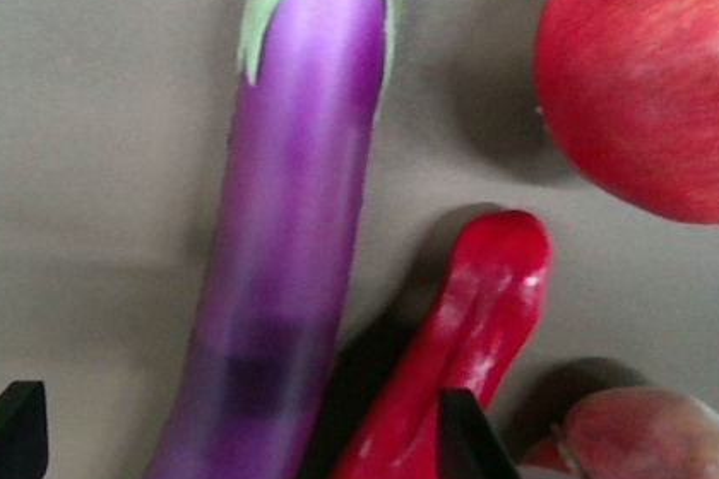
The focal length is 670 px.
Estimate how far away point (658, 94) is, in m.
0.128
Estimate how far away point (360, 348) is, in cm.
20.9
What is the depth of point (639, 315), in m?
0.209
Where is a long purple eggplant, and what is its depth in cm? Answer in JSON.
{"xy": [315, 55], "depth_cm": 14.8}
